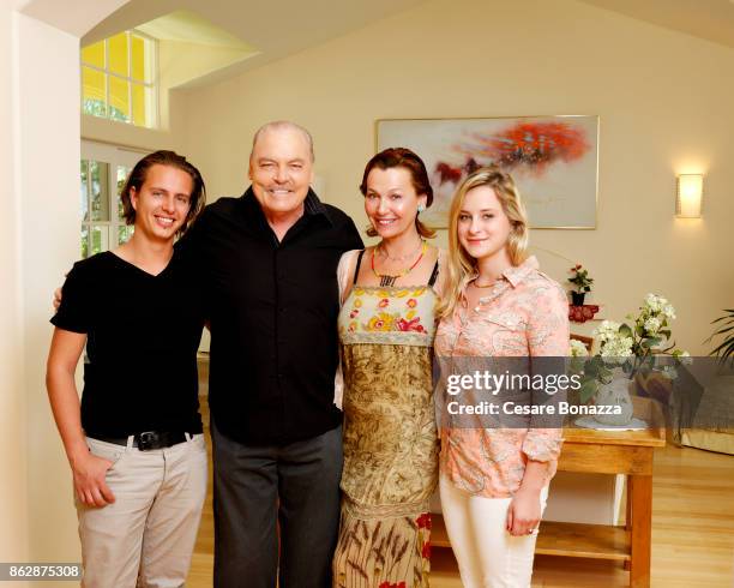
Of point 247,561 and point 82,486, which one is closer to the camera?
point 82,486

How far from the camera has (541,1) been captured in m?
6.38

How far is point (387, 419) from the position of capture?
6.61 ft

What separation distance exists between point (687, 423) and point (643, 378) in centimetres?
264

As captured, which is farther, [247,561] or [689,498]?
[689,498]

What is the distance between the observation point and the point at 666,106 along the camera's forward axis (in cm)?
625

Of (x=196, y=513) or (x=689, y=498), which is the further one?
(x=689, y=498)

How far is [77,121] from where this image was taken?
7.97 ft

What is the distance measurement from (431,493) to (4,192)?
1456 millimetres

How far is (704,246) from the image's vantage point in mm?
6254

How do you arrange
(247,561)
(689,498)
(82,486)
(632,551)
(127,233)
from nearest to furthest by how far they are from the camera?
(82,486) → (247,561) → (632,551) → (689,498) → (127,233)

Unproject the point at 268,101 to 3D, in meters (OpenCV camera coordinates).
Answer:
(-0.88, -1.71, 6.86)

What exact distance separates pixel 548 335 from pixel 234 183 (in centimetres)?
545

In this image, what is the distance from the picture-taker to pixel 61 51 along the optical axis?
2359 mm

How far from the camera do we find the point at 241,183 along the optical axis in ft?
22.7

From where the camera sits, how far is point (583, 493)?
3.33 m

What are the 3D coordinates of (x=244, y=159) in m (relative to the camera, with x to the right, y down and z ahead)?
(-1.09, -1.19, 6.82)

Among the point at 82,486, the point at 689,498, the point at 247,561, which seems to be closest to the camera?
the point at 82,486

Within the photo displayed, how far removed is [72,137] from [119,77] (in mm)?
3915

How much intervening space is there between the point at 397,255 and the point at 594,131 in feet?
15.5

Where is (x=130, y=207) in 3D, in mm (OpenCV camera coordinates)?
(-602, -221, 1963)

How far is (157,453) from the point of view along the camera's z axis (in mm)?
1859

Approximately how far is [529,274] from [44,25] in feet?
5.26
